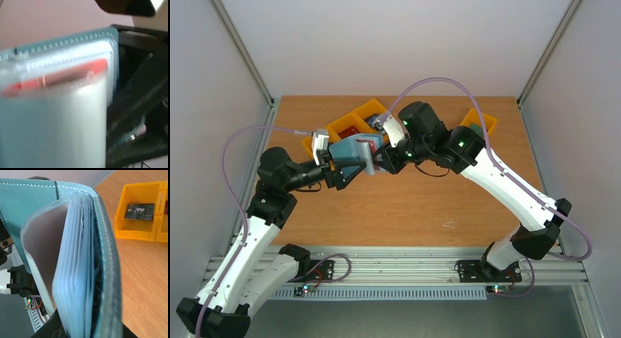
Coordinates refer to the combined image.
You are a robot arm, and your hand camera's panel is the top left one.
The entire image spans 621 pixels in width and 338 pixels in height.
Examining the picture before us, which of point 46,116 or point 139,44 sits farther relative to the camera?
point 139,44

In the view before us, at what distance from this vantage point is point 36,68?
0.093 metres

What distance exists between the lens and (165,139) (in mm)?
147

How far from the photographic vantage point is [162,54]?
0.428 feet

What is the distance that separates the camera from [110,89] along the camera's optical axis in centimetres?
13.2

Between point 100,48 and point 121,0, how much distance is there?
36 millimetres

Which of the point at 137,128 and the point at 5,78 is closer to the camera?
the point at 5,78

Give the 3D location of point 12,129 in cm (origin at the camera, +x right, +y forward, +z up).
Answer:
(-2.7, 8.8, -1.7)

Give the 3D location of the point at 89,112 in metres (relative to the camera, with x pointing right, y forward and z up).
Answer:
(0.002, 0.097, -0.012)

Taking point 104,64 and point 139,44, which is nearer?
point 104,64

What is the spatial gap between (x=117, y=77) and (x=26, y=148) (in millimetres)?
71

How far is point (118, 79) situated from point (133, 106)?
0.090 feet

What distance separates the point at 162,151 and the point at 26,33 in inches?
31.44

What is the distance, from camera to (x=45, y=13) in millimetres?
828

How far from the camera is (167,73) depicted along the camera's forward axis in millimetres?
123

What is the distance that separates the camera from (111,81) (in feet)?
0.428

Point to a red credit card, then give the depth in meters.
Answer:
(61, 74), 0.098 meters

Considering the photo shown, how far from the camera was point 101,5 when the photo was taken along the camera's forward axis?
0.145 meters
